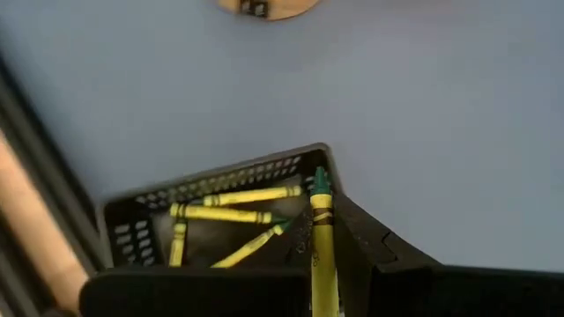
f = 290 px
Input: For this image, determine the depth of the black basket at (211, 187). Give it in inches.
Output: 8.4 inches
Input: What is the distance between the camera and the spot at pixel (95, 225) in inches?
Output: 8.5 inches
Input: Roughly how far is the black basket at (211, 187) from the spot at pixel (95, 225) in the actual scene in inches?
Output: 3.7 inches
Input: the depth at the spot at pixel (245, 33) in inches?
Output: 10.3 inches
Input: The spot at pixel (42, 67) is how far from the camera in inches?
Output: 9.2 inches
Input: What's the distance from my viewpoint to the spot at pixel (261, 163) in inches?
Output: 7.7 inches
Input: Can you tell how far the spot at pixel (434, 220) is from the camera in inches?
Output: 10.5 inches
